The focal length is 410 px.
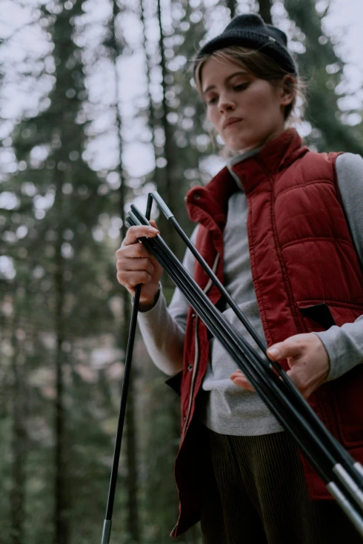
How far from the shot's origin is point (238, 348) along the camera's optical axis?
1.04 meters

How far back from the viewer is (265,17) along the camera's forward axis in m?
3.13

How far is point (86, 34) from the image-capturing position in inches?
284

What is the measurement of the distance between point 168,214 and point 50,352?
8484 mm

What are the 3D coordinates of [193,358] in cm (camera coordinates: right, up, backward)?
(4, -32, -150)

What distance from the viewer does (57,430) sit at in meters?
8.11

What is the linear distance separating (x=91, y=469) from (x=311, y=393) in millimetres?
8992

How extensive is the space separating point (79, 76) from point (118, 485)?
31.4 ft

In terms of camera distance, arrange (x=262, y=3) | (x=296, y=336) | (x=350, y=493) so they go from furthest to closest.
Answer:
1. (x=262, y=3)
2. (x=296, y=336)
3. (x=350, y=493)

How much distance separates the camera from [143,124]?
7473 mm

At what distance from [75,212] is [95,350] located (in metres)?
3.81

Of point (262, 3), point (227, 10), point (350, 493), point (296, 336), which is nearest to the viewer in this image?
point (350, 493)

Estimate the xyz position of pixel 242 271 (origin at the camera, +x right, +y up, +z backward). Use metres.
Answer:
(0.22, 0.00, -1.46)

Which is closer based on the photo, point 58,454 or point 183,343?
point 183,343

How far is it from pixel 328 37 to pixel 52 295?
254 inches

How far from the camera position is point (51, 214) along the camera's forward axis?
28.5ft

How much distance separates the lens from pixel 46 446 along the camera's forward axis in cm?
1087

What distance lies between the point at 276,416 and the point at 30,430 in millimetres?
12012

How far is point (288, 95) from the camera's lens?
5.30 feet

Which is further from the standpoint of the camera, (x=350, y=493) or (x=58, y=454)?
(x=58, y=454)

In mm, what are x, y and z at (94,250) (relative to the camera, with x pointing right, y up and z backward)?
(-1932, 485, -9070)

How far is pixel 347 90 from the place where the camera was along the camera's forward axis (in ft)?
16.5

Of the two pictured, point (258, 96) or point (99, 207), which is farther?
point (99, 207)
